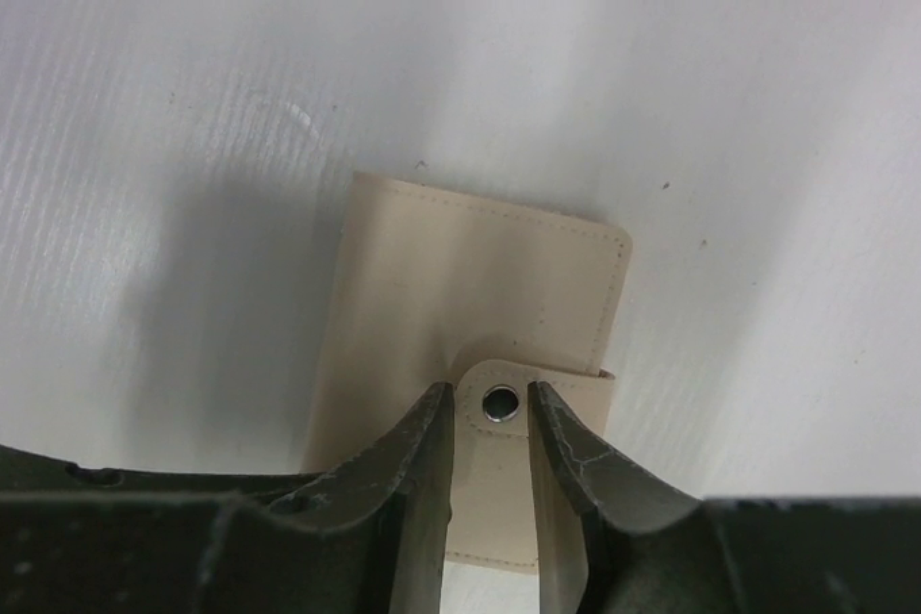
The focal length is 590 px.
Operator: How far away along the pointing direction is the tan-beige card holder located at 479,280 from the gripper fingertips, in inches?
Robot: 0.9 inches.
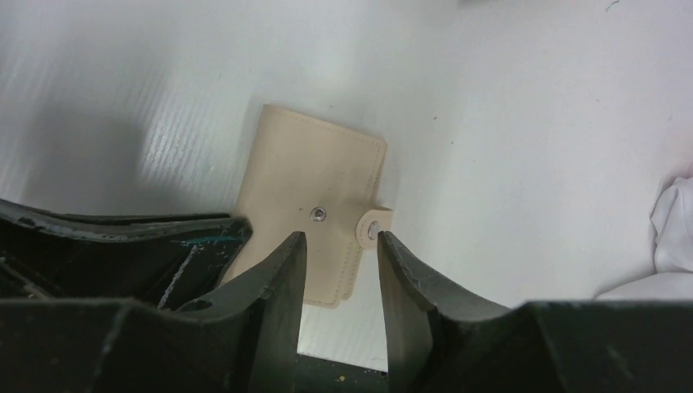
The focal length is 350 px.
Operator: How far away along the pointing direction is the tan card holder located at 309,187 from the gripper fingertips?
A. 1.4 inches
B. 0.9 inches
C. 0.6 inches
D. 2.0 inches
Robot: D. 2.0 inches
